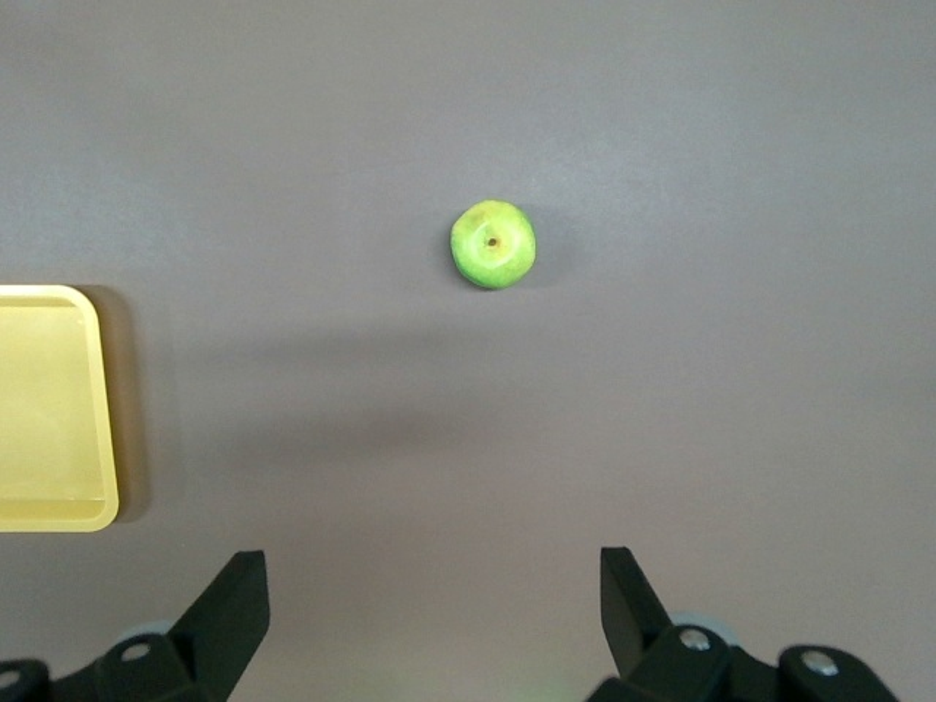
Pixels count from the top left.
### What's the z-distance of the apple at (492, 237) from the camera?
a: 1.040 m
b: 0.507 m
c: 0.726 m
b

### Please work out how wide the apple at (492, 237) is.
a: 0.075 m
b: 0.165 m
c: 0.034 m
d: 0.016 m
a

